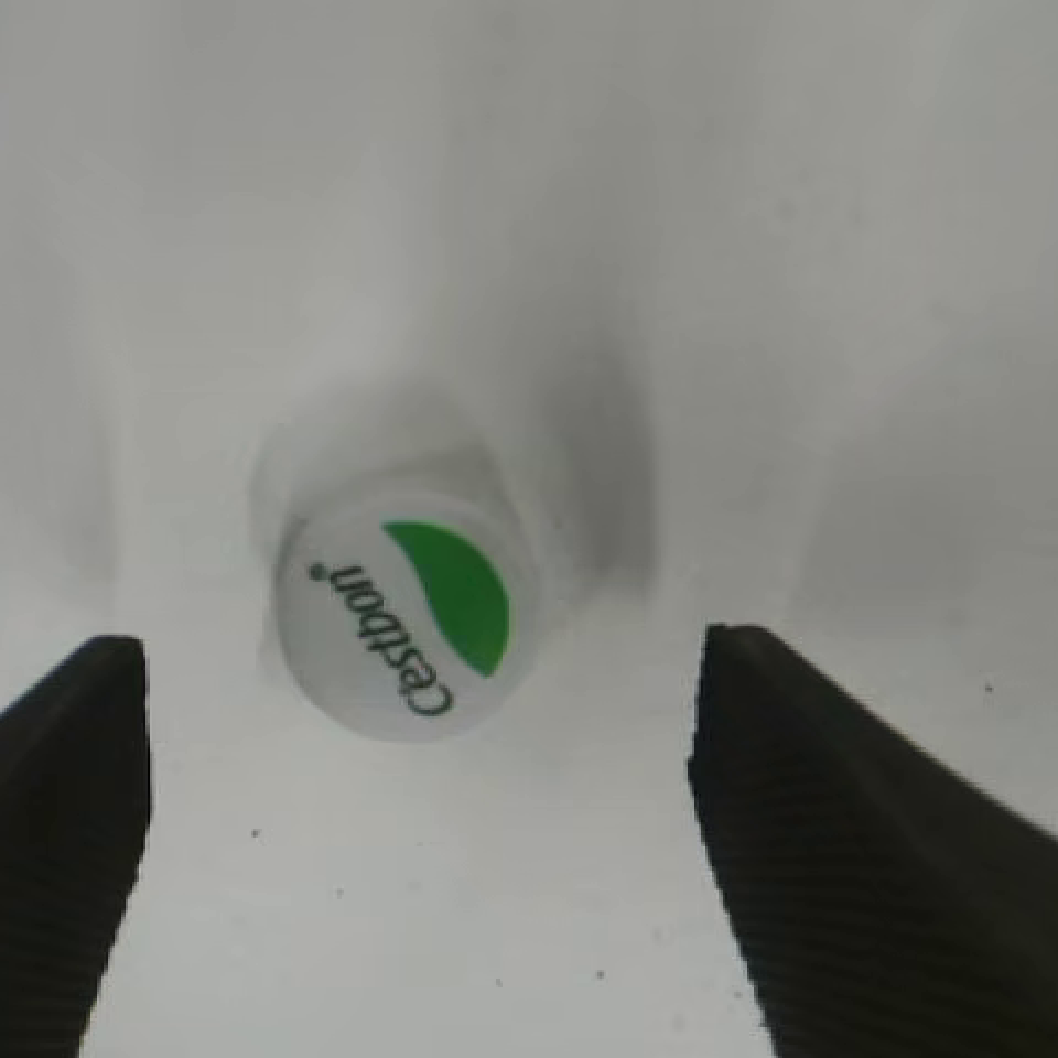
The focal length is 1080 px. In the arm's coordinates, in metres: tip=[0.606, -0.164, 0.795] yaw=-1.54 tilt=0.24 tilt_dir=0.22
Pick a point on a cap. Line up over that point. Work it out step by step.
Cap: at (400, 596)
Where the gripper would land: (426, 715)
Gap right in the image: about -0.003 m
Gap up in the image: about 0.014 m
Image right, in the arm's axes = (cos(yaw), sin(yaw)) = (cos(-1.54), sin(-1.54)) = (0.031, -1.000)
Image up, in the arm's axes = (-sin(yaw), cos(yaw)) = (1.000, 0.031)
Move = gap right * image right + gap up * image up = -0.003 * (0.031, -1.000) + 0.014 * (1.000, 0.031) = (0.014, 0.003) m
Goal = tip + move = (0.606, -0.164) + (0.014, 0.003) = (0.620, -0.161) m
Distance to move = sqrt(0.014^2 + 0.003^2) = 0.014 m
Lined up before the move (within 0.02 m)? 0.014 < 0.02, so yes
